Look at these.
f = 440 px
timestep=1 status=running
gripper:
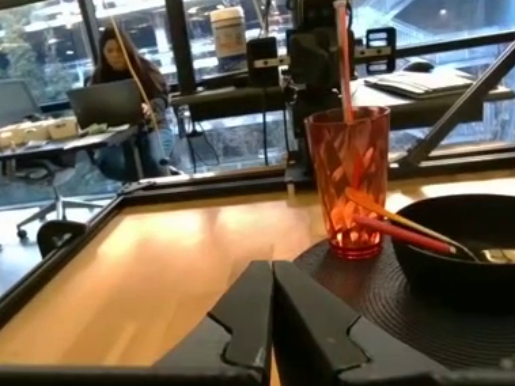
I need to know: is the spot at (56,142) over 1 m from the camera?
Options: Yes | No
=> Yes
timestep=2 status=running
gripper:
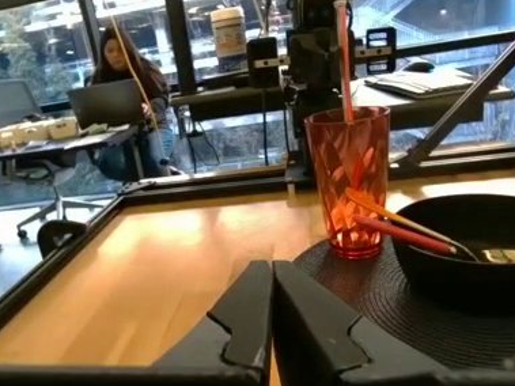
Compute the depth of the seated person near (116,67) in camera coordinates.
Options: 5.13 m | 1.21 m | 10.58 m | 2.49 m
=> 2.49 m
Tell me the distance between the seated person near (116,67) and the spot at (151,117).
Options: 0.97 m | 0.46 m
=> 0.46 m
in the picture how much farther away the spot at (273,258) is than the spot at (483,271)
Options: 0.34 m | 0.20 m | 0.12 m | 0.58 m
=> 0.20 m
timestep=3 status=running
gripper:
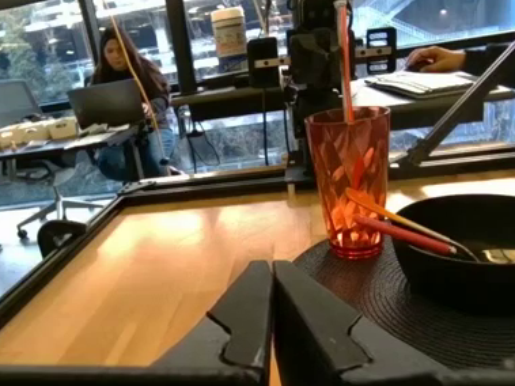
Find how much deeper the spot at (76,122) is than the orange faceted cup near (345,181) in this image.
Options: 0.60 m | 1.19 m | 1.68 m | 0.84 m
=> 1.68 m
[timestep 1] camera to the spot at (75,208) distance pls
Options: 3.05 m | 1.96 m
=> 3.05 m
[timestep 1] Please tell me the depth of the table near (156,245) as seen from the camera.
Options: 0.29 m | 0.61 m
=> 0.61 m
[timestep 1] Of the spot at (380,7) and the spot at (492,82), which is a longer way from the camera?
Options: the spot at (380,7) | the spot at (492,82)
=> the spot at (380,7)
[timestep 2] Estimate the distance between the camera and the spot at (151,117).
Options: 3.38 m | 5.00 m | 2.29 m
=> 2.29 m
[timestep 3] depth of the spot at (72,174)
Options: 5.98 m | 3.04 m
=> 3.04 m
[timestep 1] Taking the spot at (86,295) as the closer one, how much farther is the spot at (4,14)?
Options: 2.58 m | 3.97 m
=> 2.58 m
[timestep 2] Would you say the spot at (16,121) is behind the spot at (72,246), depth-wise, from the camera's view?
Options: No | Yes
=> Yes
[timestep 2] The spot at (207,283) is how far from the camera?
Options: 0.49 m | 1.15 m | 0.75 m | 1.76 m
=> 0.49 m
